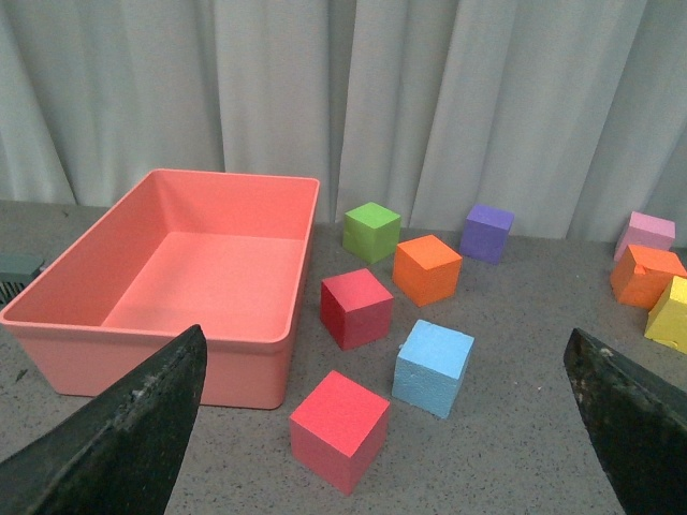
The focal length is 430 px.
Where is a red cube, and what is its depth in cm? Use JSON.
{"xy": [356, 305], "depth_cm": 45.4}
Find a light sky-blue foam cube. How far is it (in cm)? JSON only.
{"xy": [435, 351], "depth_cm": 40.4}
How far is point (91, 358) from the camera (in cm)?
36.3
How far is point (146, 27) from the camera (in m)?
0.57
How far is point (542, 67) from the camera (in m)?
0.58
